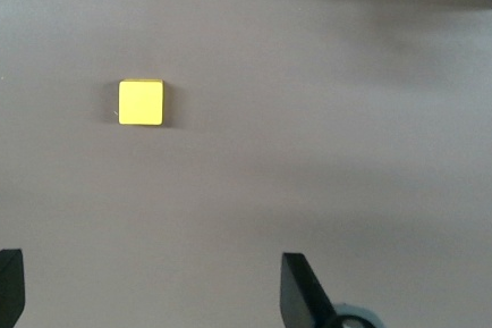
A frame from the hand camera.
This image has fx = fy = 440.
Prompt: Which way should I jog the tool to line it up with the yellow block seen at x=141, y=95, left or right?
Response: left

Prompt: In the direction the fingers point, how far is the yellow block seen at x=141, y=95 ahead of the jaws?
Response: approx. 341 millimeters

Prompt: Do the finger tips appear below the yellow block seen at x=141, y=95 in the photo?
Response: yes

